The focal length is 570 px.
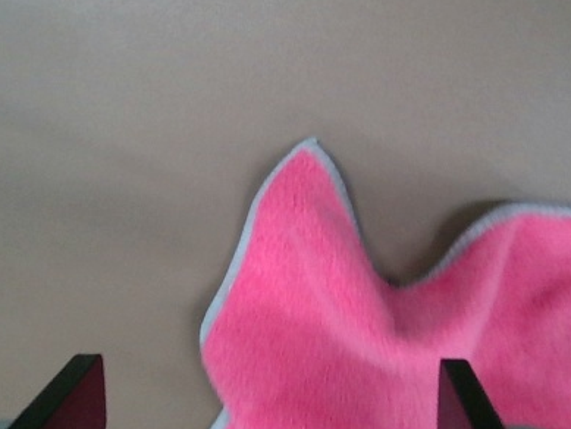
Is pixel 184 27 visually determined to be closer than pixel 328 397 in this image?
Yes

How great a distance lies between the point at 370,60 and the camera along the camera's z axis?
9.99 inches

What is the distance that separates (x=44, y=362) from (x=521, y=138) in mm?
256

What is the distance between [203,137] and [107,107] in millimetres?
46

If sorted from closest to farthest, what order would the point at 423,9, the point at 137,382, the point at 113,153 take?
the point at 423,9
the point at 113,153
the point at 137,382

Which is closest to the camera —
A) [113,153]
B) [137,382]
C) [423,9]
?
[423,9]

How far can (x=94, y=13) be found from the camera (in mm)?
256

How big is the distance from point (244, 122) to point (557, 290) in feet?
0.554

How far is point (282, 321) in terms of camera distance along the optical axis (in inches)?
10.84

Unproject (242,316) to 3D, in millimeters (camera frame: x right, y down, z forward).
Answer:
(-20, 48, 277)

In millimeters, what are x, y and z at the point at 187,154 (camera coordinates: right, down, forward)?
(-46, -28, 268)

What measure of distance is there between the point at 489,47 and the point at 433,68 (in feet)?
0.089

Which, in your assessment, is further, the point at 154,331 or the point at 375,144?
the point at 154,331

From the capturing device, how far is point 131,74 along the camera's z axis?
0.261 m

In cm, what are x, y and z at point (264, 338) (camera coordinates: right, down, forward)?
(-0.9, 5.8, 27.7)

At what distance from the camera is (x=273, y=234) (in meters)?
0.266

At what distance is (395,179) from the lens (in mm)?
266

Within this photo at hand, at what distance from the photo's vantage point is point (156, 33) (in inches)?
10.09

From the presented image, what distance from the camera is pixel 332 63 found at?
0.255m

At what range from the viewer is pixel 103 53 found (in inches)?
10.22

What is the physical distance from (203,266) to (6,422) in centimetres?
13.0

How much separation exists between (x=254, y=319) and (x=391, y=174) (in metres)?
0.095

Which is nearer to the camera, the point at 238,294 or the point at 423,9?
the point at 423,9
